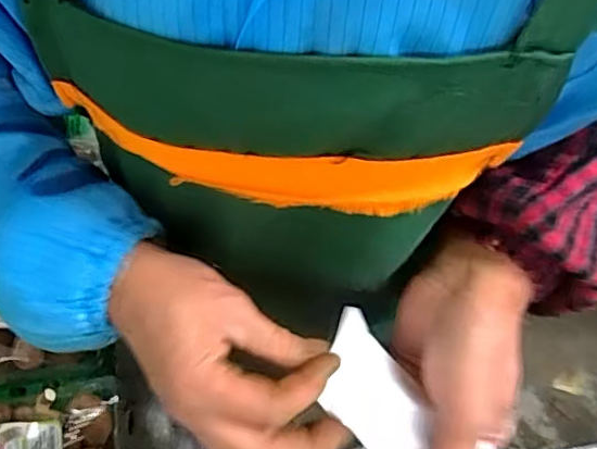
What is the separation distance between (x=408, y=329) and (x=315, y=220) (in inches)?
3.85

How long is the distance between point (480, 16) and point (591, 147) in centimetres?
15.2

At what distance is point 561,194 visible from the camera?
0.34 m

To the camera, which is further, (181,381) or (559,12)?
(181,381)

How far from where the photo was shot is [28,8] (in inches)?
9.64

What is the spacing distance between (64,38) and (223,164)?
0.287 ft

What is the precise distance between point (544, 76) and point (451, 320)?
155 millimetres

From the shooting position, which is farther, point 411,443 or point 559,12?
point 411,443

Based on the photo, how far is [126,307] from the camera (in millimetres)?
334

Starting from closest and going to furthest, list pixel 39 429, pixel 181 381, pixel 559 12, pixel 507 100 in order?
1. pixel 559 12
2. pixel 507 100
3. pixel 181 381
4. pixel 39 429

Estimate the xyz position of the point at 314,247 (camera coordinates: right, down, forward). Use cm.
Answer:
(0.7, 1.2, 34.6)

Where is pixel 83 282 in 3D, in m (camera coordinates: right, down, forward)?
(-0.116, 0.031, 0.331)

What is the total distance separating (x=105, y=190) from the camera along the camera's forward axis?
34.1 centimetres

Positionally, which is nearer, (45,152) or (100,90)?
(100,90)

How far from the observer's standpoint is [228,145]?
275 mm

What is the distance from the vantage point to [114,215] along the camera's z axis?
33.9 centimetres

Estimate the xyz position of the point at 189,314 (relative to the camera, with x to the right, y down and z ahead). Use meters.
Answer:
(-0.056, 0.046, 0.323)

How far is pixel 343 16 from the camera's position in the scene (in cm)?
22.0

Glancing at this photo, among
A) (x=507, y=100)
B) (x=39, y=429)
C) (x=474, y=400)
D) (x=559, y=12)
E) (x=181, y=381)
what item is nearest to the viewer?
(x=559, y=12)

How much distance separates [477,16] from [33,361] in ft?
1.66

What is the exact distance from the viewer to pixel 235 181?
0.29m

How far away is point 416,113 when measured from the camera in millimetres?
253

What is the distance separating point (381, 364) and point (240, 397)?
0.10 m
